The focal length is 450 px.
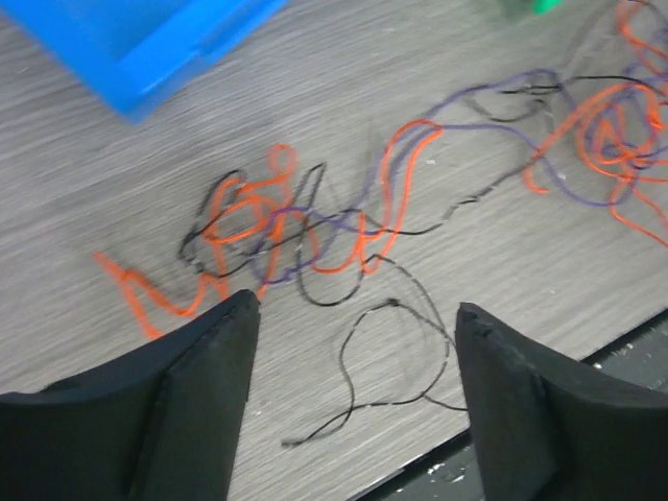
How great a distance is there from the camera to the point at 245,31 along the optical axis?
21.2 centimetres

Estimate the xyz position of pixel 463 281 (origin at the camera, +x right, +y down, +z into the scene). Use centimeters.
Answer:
(8.3, 2.0, 28.2)

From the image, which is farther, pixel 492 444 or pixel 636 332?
pixel 636 332

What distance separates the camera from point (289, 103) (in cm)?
24.7

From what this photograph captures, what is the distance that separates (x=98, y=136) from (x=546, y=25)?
267mm

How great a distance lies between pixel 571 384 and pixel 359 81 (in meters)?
0.217

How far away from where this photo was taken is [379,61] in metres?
0.254

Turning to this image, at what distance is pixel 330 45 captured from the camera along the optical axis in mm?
248

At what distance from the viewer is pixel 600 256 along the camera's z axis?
302 millimetres

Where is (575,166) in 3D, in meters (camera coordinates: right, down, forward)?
(0.161, -0.056, 0.289)

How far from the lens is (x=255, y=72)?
0.242m

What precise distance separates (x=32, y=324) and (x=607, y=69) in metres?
0.372

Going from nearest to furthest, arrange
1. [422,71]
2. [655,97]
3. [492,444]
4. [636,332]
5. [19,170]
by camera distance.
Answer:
[492,444] → [19,170] → [422,71] → [655,97] → [636,332]

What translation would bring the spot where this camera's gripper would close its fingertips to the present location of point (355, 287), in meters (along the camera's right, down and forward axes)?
(0.006, 0.003, 0.118)

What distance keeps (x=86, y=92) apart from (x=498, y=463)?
0.239 metres

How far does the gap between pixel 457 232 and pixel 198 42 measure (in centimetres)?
17.6

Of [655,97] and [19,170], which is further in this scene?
[655,97]

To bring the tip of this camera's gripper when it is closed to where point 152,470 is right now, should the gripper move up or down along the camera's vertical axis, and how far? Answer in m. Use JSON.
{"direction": "down", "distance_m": 0.017}

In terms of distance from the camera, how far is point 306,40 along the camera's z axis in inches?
9.64

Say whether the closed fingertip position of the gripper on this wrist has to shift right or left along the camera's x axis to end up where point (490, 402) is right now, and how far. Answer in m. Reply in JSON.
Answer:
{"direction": "right", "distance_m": 0.029}

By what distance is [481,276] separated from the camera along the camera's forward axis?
0.932 ft

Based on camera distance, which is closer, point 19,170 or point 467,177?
point 19,170

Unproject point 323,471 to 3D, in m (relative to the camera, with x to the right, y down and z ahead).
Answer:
(-0.006, 0.136, 0.277)

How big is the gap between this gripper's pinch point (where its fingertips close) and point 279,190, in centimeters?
12.1

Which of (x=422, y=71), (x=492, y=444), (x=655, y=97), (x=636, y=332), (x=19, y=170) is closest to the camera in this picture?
(x=492, y=444)

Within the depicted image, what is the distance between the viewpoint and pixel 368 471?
0.284m

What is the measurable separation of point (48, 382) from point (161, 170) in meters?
0.123
